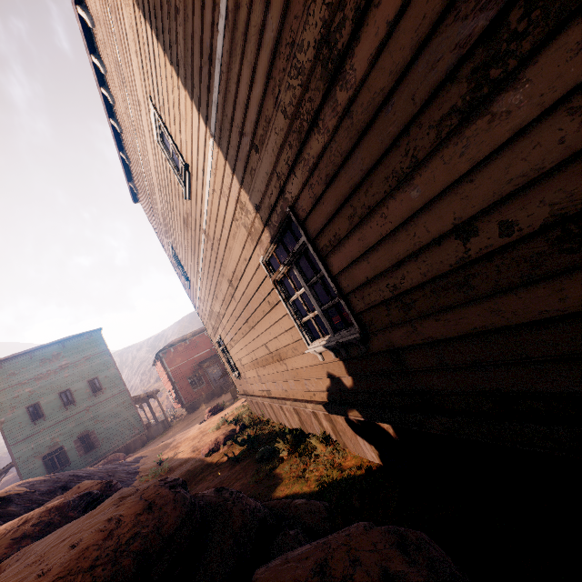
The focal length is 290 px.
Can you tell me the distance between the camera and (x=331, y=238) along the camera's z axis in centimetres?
269

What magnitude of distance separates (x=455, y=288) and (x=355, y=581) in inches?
70.3

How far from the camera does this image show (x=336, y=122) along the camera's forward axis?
2080 millimetres

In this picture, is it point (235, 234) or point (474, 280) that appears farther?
point (235, 234)

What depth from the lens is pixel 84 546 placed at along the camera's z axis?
1.90 m

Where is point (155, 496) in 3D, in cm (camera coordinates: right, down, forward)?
(-114, 173, 246)

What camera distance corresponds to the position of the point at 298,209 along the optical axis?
2.95 metres

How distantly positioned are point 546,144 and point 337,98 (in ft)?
4.22

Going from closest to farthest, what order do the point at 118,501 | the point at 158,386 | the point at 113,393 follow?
the point at 118,501 → the point at 113,393 → the point at 158,386

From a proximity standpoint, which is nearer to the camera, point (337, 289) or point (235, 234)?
point (337, 289)

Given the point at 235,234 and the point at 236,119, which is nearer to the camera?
the point at 236,119

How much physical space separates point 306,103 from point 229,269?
397 centimetres

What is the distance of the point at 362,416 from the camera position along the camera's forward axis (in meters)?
3.44

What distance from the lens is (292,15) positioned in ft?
6.67

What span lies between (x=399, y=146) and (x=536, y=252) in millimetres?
944

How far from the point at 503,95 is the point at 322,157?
1.31 m

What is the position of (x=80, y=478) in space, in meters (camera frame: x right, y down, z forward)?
(-7.49, 6.69, 10.36)

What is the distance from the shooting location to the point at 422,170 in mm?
1719

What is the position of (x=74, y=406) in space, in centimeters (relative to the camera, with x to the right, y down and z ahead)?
(-1751, 929, 2350)

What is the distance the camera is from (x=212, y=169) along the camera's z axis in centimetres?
443

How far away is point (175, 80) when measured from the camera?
13.7 feet

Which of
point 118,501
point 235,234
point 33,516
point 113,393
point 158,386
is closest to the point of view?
point 118,501

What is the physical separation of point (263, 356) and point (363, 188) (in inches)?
197
